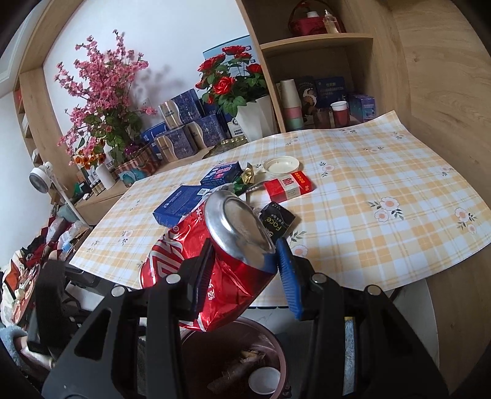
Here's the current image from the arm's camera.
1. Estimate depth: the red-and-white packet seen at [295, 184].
about 36.7 cm
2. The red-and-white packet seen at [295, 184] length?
about 8.9 cm
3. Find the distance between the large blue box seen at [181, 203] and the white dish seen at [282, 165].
about 26.9 cm
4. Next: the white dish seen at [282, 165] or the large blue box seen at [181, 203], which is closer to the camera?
the large blue box
